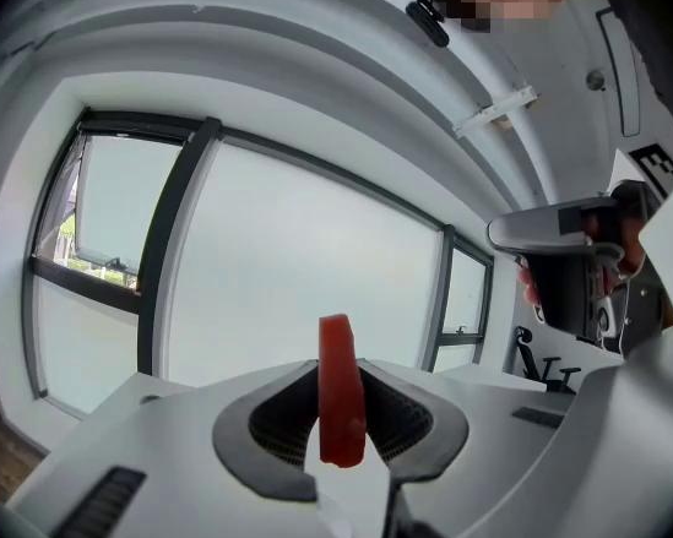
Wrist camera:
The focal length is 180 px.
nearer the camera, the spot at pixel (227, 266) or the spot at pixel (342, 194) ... The spot at pixel (227, 266).
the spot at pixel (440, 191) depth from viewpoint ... 91.2 centimetres.
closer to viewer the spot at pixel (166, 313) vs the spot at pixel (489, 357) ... The spot at pixel (166, 313).
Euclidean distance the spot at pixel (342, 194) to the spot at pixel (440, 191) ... 55.4 centimetres.
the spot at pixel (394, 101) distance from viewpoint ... 66.3 centimetres.
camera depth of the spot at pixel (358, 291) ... 103.4 centimetres.
